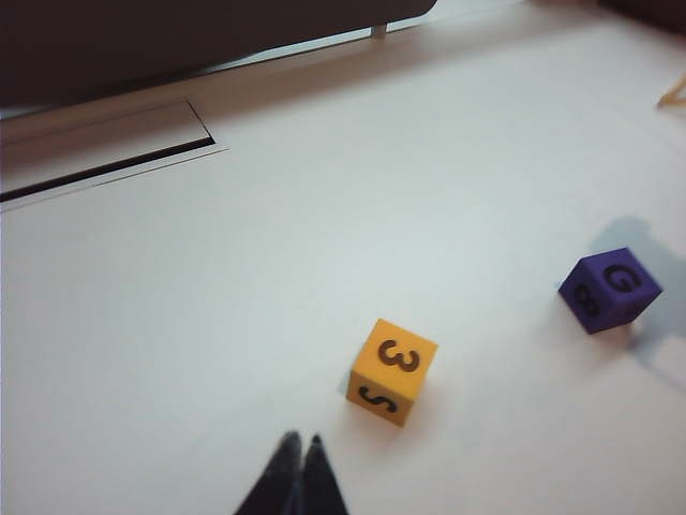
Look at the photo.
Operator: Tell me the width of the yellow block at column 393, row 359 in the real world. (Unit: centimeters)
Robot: 4.9 centimeters.
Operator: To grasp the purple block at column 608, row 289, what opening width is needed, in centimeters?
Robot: 7.1 centimeters.
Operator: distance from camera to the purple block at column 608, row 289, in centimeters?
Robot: 41.5 centimeters.
